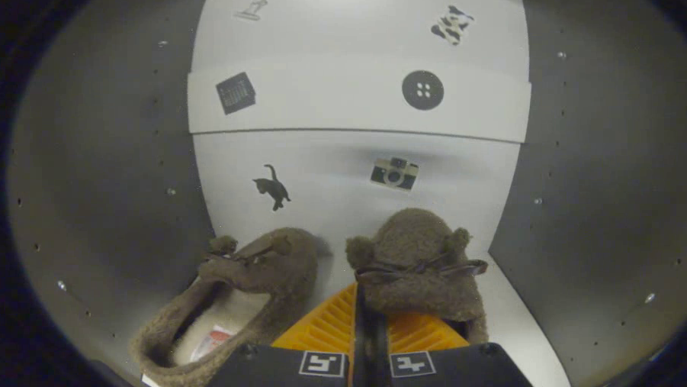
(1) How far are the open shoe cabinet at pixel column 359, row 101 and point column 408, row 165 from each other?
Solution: 83 mm
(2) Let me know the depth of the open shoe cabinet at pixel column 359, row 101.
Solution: 206 mm
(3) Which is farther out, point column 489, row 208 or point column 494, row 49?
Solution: point column 489, row 208
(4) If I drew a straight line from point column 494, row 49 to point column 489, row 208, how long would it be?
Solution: 204 mm
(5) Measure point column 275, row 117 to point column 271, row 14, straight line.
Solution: 129 mm
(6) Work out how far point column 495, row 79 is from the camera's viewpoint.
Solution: 183 mm
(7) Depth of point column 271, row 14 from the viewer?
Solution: 170 mm
